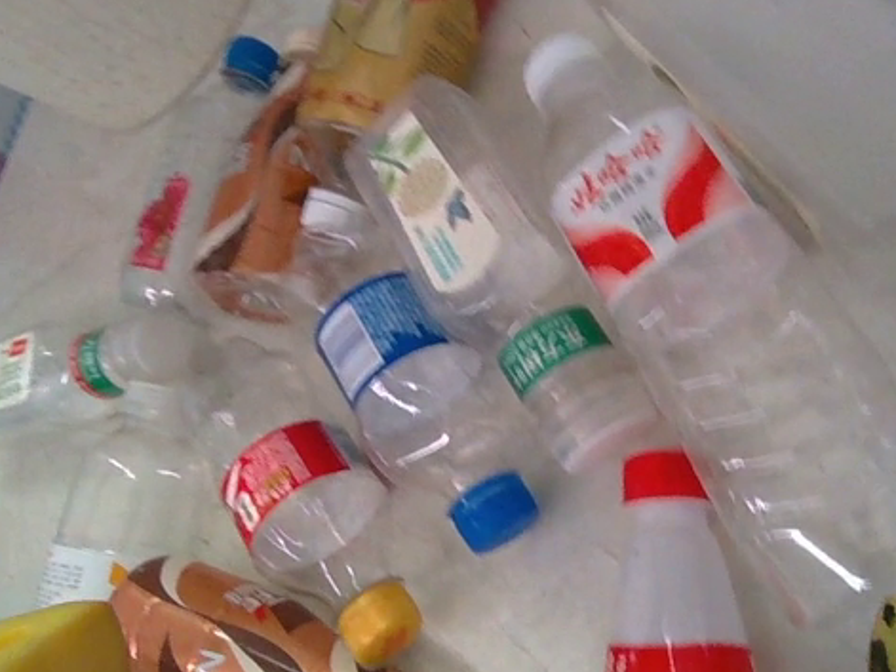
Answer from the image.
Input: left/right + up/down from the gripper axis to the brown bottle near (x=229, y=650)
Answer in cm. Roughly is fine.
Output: left by 10 cm; down by 16 cm
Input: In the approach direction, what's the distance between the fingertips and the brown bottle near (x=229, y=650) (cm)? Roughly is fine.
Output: about 15 cm
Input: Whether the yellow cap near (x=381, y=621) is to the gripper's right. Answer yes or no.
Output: no
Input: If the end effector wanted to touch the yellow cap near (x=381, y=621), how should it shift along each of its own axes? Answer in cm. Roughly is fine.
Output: left by 4 cm; down by 14 cm; forward by 14 cm
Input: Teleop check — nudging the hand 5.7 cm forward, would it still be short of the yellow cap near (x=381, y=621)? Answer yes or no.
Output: yes
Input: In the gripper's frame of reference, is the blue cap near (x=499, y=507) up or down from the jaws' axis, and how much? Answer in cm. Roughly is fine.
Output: down by 10 cm
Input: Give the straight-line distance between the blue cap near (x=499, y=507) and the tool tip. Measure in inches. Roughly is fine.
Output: about 7 in
